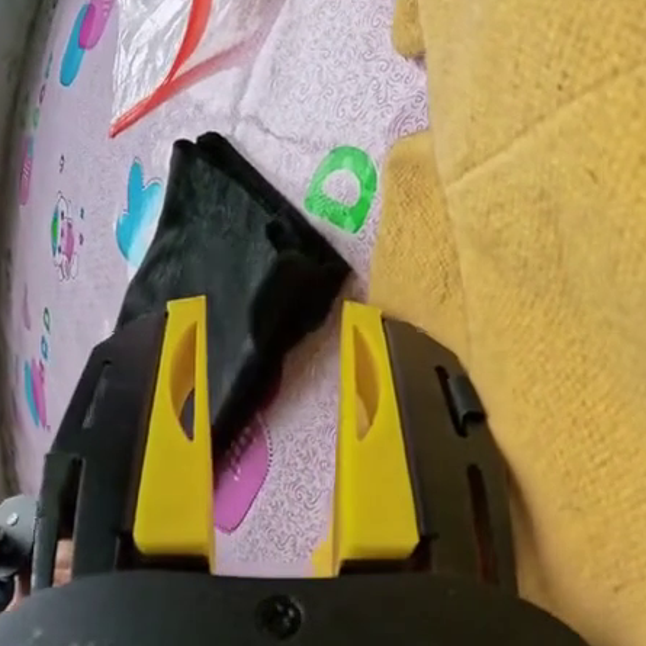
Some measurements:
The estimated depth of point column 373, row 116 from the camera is 20.0 centimeters.
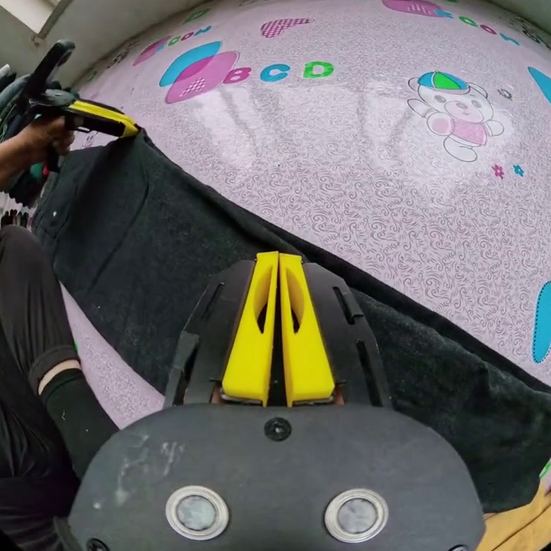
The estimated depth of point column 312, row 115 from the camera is 24.0 centimeters.
